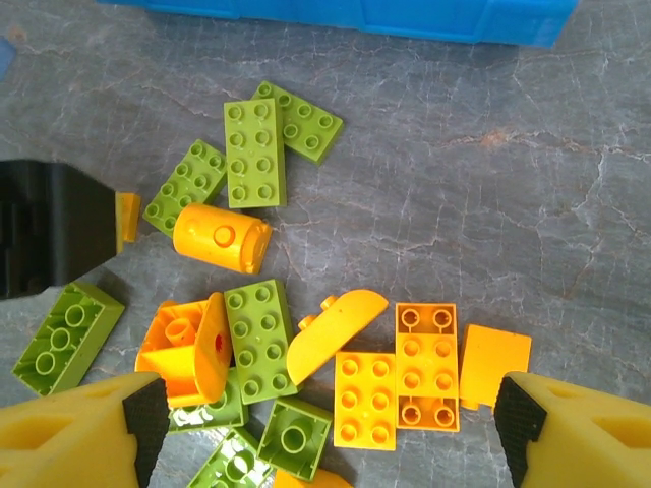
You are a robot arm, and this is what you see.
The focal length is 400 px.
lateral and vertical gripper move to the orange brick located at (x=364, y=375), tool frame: 1.8 centimetres right, then 8.3 centimetres down
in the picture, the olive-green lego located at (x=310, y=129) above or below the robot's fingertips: above
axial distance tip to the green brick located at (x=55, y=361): 11.0 centimetres
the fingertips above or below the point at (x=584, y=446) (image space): above
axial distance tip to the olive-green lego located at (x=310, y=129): 19.0 centimetres
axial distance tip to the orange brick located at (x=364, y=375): 8.8 centimetres
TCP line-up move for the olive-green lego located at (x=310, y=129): 1.2 centimetres left, then 2.5 centimetres up
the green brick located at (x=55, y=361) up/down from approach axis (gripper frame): 9.4 centimetres down
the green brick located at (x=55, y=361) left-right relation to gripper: left
